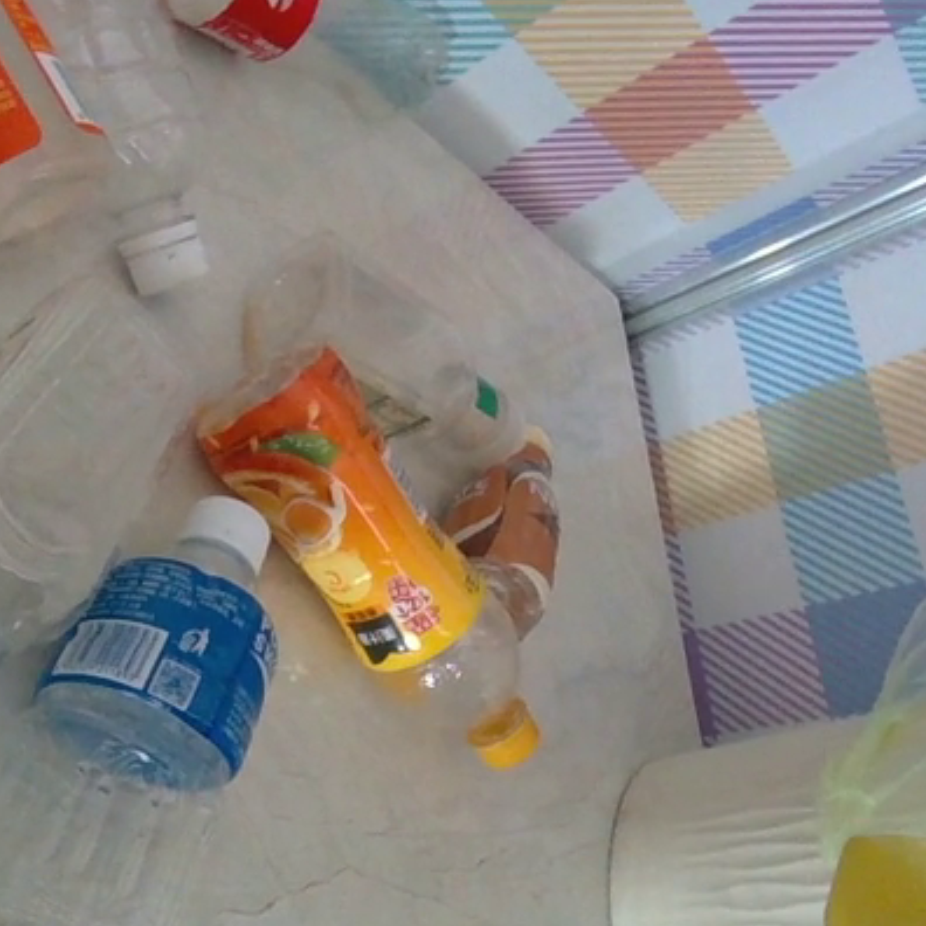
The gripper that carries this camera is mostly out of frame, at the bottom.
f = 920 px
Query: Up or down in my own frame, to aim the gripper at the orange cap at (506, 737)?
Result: down
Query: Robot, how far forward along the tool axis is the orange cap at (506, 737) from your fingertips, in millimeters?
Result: 260
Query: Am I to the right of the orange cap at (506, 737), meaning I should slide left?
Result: no
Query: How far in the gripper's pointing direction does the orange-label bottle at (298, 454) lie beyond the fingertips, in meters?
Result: 0.249
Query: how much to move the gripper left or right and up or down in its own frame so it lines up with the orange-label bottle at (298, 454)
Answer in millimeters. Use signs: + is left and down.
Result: (+23, +47)
